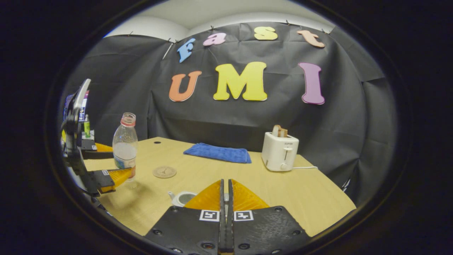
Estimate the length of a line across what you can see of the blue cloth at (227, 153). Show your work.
Physical span: about 35.2 cm
Endpoints: (188, 148), (250, 157)
Span in the image = sqrt((250 - 188)^2 + (157 - 148)^2) = 63 px
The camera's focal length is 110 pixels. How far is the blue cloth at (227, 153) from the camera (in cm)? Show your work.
Depth = focal length * physical span / span in the image = 110 * 35.2 / 63 = 61.5 cm
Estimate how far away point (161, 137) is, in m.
0.927
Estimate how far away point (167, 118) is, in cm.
87.4
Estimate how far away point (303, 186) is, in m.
0.282
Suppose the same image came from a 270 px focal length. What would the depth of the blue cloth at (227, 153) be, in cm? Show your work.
Depth = focal length * physical span / span in the image = 270 * 35.2 / 63 = 150.9 cm
